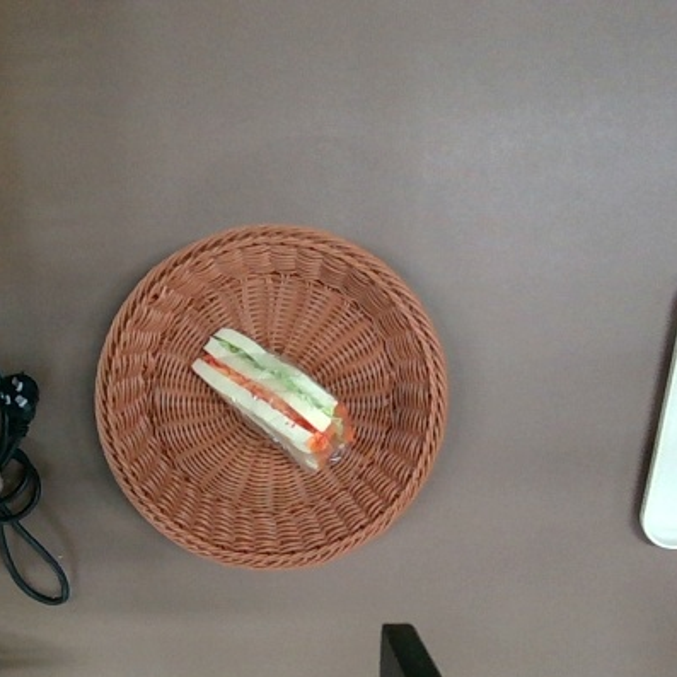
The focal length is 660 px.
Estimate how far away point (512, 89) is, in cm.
54.0
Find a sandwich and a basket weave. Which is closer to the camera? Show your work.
Sandwich: at (271, 393), depth: about 51.1 cm
Basket weave: at (312, 297), depth: about 57.2 cm
Compare the depths: 51.1 < 57.2
Closer: sandwich
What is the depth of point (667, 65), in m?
0.535
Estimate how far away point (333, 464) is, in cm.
60.6
